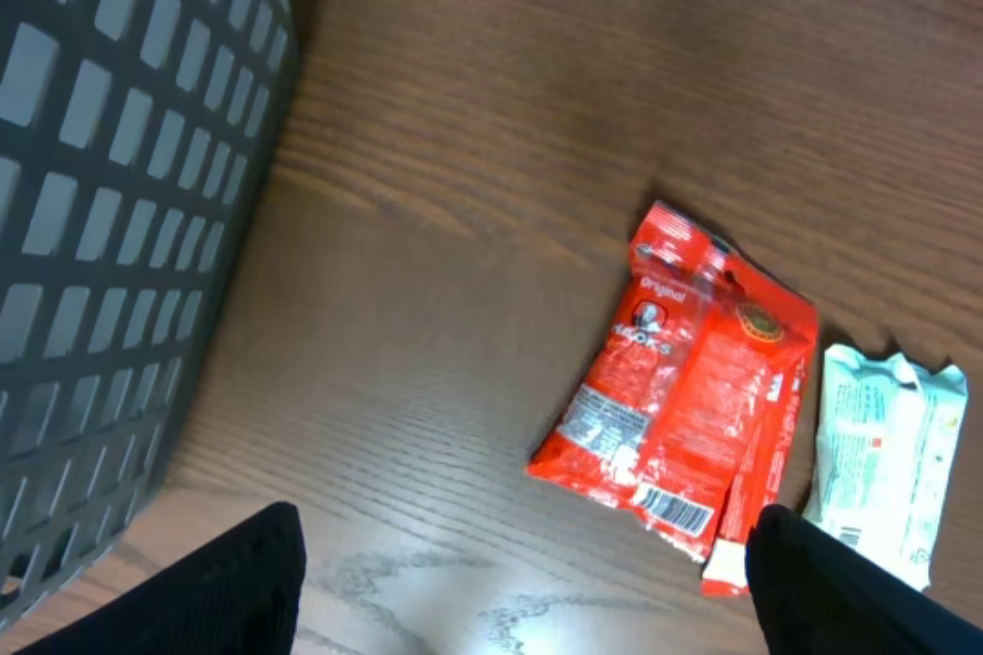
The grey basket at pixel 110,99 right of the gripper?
No
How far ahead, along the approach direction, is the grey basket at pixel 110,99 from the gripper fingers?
13.1 centimetres
